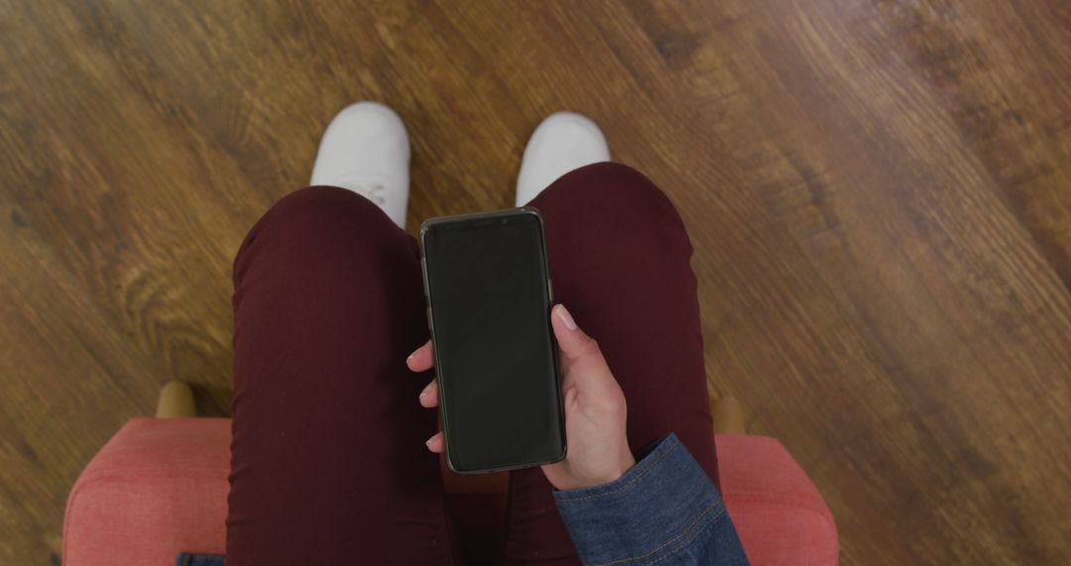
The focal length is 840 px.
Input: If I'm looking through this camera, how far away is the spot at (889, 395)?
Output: I'd estimate 83.3 centimetres.
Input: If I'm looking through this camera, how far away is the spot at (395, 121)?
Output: I'd estimate 78.0 centimetres.
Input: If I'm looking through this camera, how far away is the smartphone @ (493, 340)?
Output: I'd estimate 50.8 centimetres.
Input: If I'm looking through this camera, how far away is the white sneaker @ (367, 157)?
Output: I'd estimate 75.3 centimetres.
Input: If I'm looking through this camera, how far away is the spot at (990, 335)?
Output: I'd estimate 83.1 centimetres.
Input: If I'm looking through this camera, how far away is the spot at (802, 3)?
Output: I'd estimate 80.8 centimetres.
